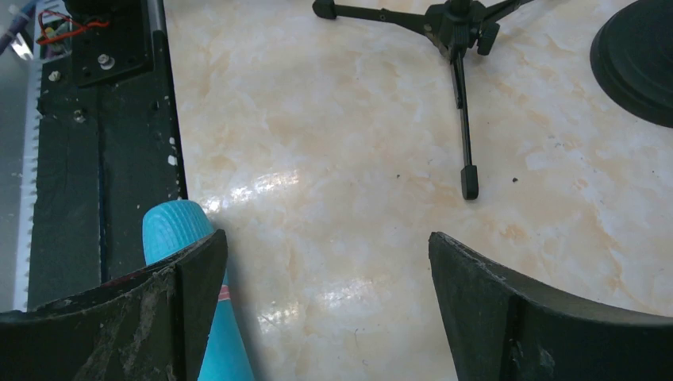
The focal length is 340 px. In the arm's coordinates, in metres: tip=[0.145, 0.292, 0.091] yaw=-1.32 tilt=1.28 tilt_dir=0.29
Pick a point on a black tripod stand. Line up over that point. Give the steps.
Black tripod stand: pixel (456, 23)
Going straight down, the gripper lands at: (343, 274)
Gap right in the image ≈ 0.083 m
Gap up in the image ≈ 0.158 m
Image right, in the arm's axes = (cos(yaw), sin(yaw)) = (cos(-1.32), sin(-1.32)) = (0.248, -0.969)
Image up, in the arm's axes = (-sin(yaw), cos(yaw)) = (0.969, 0.248)
Move = gap right × image right + gap up × image up = 0.083 × (0.248, -0.969) + 0.158 × (0.969, 0.248) = (0.174, -0.041) m
Target = tip + move = (0.145, 0.292) + (0.174, -0.041) = (0.319, 0.251) m
Length of the move = √(0.174² + (-0.041)²) = 0.179 m
Lined up before the move (within 0.02 m)? 0.179 ≥ 0.02, so no
